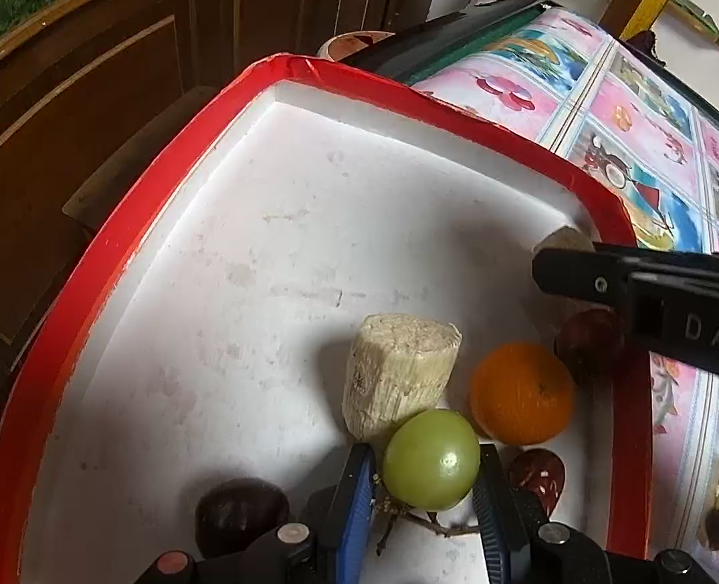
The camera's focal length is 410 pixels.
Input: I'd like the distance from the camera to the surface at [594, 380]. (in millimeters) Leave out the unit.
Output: 149
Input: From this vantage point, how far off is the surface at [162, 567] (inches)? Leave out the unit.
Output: 2.4
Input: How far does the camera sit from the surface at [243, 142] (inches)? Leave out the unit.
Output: 7.5
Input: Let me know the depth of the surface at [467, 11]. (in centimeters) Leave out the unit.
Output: 40.6
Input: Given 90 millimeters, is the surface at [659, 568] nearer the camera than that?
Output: Yes.
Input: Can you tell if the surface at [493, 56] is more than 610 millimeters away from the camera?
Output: No.
